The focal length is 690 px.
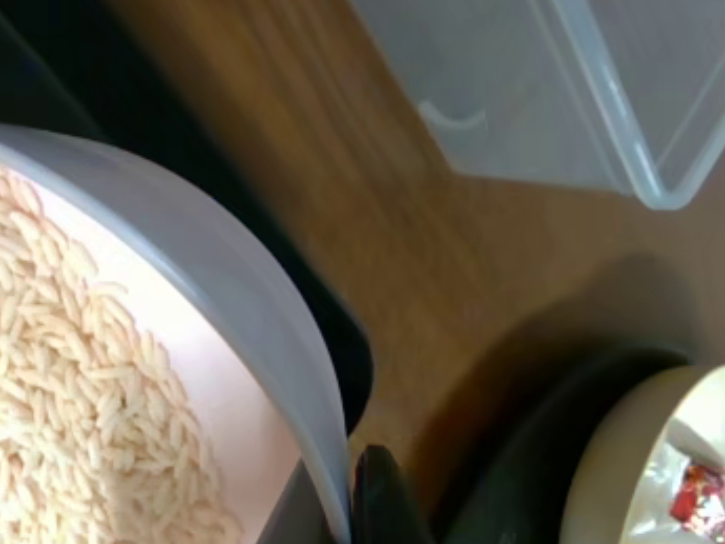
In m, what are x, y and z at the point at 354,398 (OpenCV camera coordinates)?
(-0.004, 0.050, 0.275)

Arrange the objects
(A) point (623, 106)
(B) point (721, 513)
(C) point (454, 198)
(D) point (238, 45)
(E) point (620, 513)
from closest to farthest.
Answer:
(A) point (623, 106) < (D) point (238, 45) < (C) point (454, 198) < (E) point (620, 513) < (B) point (721, 513)

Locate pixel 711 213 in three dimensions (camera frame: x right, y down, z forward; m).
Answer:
(0.241, -0.041, 0.472)

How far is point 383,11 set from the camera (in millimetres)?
245

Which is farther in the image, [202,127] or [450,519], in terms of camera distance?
[450,519]

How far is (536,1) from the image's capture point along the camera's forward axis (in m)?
0.19

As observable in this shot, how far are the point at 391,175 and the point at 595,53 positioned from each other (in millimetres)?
105

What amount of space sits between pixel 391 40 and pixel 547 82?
0.227ft

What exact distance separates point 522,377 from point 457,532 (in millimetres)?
83

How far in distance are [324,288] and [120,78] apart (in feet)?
0.35

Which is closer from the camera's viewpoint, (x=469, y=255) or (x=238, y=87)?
(x=238, y=87)

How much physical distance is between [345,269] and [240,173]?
60 millimetres

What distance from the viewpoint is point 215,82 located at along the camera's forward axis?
0.22 m

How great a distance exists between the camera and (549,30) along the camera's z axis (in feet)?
0.64

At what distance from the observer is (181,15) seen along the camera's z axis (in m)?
0.21

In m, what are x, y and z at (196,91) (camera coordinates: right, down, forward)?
(-0.055, -0.059, 0.220)

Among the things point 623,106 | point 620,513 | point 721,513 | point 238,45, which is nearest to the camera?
point 623,106

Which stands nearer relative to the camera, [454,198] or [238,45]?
[238,45]

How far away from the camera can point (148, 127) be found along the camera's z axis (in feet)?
0.69

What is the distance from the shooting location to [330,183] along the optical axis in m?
0.26

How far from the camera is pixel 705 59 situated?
0.28 metres

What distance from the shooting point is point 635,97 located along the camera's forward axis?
282 mm

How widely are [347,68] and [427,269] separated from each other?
0.306ft
